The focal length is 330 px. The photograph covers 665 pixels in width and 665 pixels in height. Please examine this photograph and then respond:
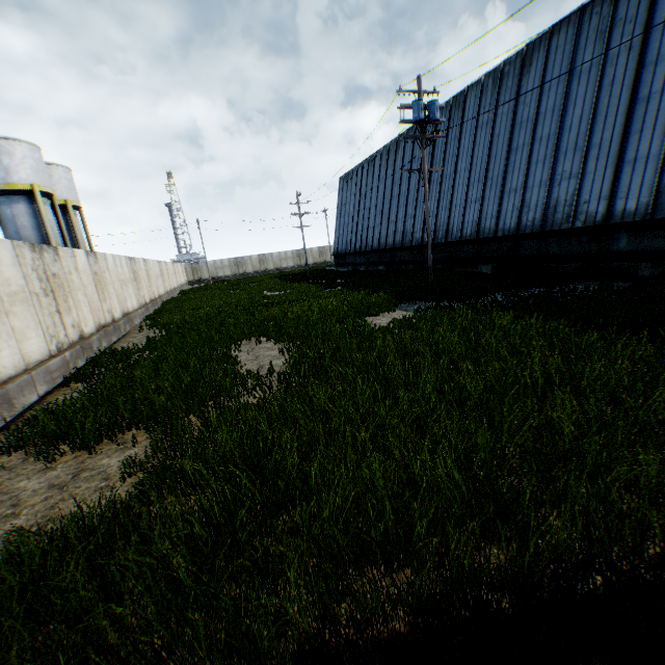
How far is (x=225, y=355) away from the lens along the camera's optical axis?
9.40 meters

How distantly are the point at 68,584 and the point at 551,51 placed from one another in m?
24.1

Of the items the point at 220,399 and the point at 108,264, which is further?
the point at 108,264

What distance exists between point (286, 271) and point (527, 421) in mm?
53917

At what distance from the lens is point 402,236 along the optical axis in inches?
1110

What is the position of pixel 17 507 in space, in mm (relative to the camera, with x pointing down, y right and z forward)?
(2170, -3909, 4121)

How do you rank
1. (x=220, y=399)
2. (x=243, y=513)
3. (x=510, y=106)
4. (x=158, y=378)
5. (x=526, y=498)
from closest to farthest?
(x=526, y=498), (x=243, y=513), (x=220, y=399), (x=158, y=378), (x=510, y=106)

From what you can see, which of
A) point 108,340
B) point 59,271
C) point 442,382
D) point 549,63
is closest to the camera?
point 442,382

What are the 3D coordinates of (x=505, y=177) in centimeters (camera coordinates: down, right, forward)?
(-861, 959, 1844)

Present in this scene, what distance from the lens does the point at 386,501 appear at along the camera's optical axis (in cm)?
282

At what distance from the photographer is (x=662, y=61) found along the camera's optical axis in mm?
12055

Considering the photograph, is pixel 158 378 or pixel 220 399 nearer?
pixel 220 399

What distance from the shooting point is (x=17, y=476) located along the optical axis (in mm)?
4824

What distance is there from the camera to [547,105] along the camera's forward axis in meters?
16.2

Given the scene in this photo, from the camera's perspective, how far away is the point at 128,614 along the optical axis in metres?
2.29

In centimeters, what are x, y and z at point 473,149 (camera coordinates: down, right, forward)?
(-1145, 879, 2077)

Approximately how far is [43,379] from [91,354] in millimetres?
3271

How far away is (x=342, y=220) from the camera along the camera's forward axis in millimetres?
41688

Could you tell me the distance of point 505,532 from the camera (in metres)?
2.62

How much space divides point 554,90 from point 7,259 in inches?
873

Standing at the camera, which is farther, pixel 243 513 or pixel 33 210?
pixel 33 210

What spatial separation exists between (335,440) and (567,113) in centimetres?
1929

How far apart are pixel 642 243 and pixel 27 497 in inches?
732
